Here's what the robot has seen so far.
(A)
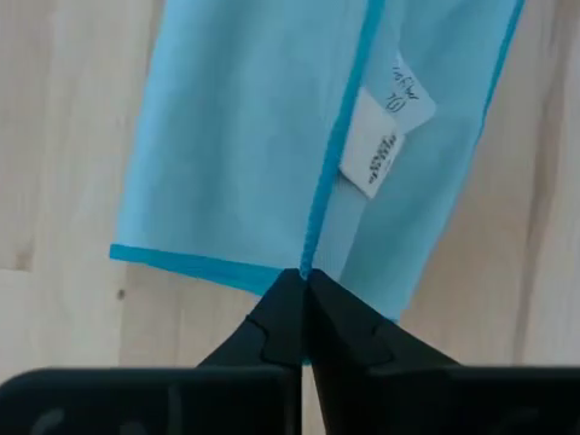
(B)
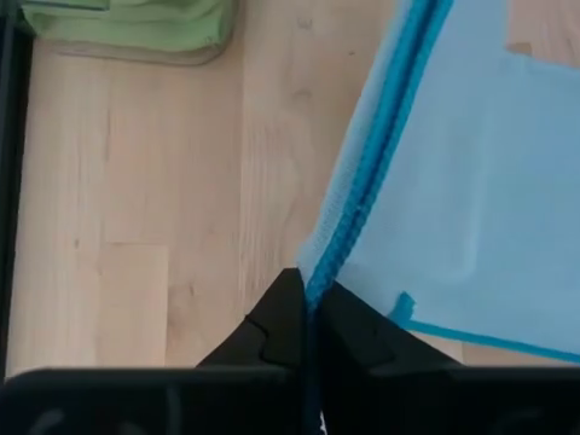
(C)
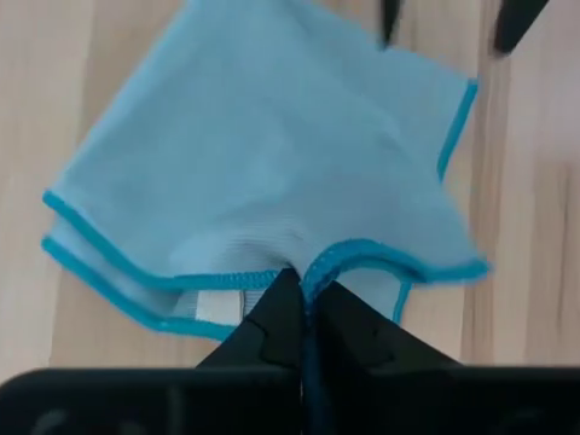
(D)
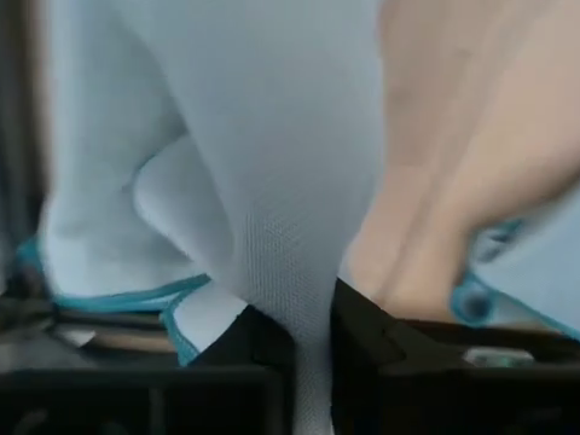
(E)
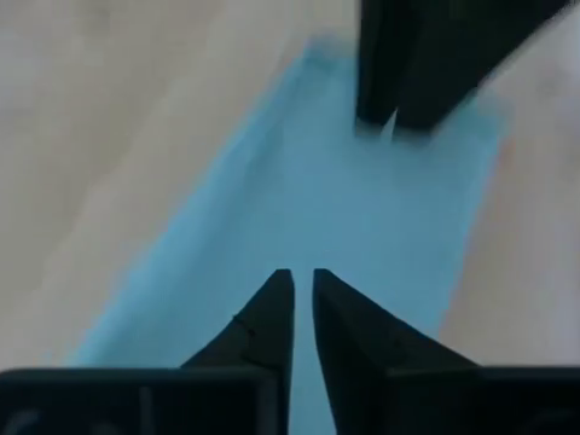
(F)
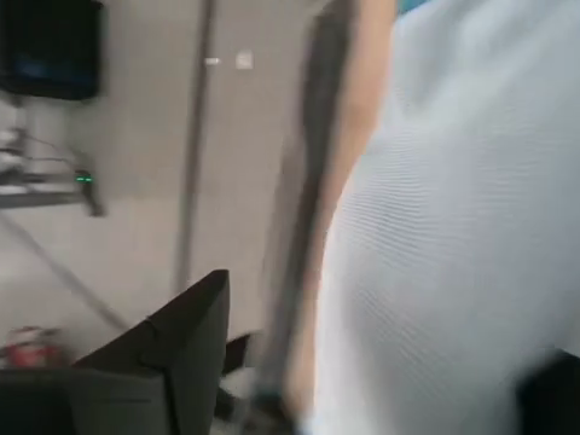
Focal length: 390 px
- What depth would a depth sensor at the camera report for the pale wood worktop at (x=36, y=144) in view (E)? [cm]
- 17.7 centimeters
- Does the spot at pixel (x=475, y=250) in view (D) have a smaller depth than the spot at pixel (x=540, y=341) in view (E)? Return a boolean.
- false
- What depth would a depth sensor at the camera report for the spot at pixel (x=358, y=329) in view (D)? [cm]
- 7.1 centimeters
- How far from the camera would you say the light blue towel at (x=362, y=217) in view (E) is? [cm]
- 19.9 centimeters
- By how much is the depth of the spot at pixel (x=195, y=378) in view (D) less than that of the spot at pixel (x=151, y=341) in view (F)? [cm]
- 3.0 centimeters
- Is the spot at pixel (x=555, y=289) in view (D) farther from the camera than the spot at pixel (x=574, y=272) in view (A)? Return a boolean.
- true
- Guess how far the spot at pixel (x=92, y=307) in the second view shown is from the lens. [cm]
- 25.7 centimeters
